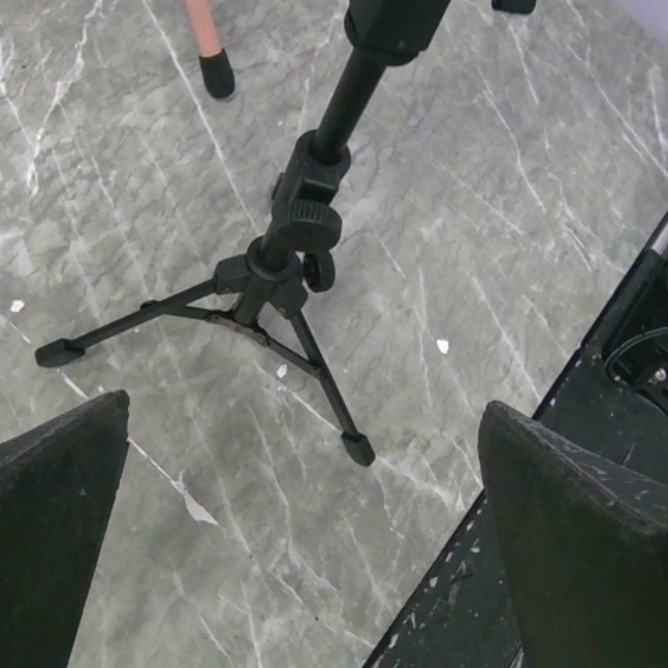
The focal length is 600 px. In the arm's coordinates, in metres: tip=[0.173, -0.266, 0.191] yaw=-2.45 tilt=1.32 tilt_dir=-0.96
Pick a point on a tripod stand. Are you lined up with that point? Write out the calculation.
Tripod stand: at (383, 41)
Spot straight below the gripper: (203, 506)
Gap right in the picture ≈ 0.006 m
Gap up in the picture ≈ 0.084 m
Picture right, in the arm's axes = (cos(yaw), sin(yaw)) = (cos(-2.45), sin(-2.45)) = (-0.770, -0.638)
Picture up, in the arm's axes = (-sin(yaw), cos(yaw)) = (0.638, -0.770)
Move = gap right × picture right + gap up × picture up = 0.006 × (-0.770, -0.638) + 0.084 × (0.638, -0.770) = (0.049, -0.069) m
Target = tip + move = (0.173, -0.266) + (0.049, -0.069) = (0.222, -0.335) m
Distance to move = √(0.049² + (-0.069)²) = 0.085 m
Lined up (within 0.02 m)? 0.085 ≥ 0.02, so no
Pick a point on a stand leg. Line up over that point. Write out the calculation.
Stand leg: at (60, 351)
Spot straight below the gripper: (203, 506)
Gap right in the picture ≈ -0.079 m
Gap up in the picture ≈ 0.068 m
Picture right, in the arm's axes = (cos(yaw), sin(yaw)) = (cos(-2.45), sin(-2.45)) = (-0.770, -0.638)
Picture up, in the arm's axes = (-sin(yaw), cos(yaw)) = (0.638, -0.770)
Move = gap right × picture right + gap up × picture up = -0.079 × (-0.770, -0.638) + 0.068 × (0.638, -0.770) = (0.104, -0.002) m
Target = tip + move = (0.173, -0.266) + (0.104, -0.002) = (0.277, -0.268) m
Distance to move = √(0.104² + (-0.002)²) = 0.104 m
Lined up before the move (within 0.02 m)? 0.104 ≥ 0.02, so no
